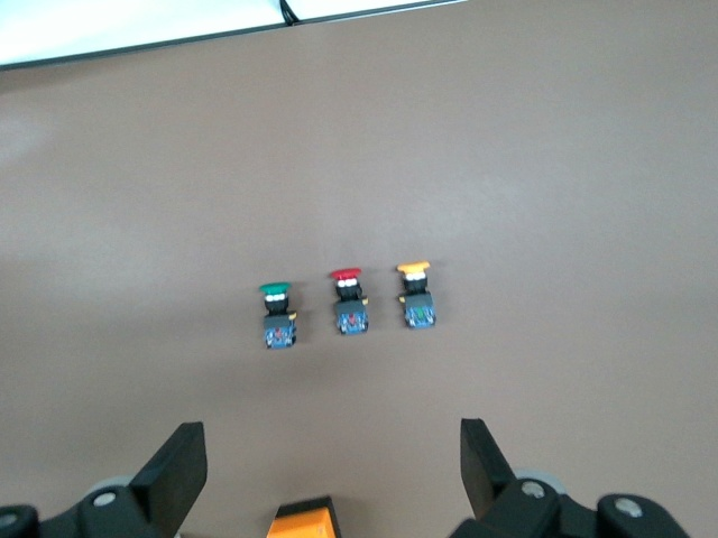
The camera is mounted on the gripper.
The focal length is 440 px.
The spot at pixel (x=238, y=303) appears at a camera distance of 55.7 cm.
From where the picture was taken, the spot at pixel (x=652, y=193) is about 51.9 cm away.
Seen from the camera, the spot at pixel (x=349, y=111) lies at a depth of 53.7 cm.
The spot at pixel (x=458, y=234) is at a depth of 53.6 cm.
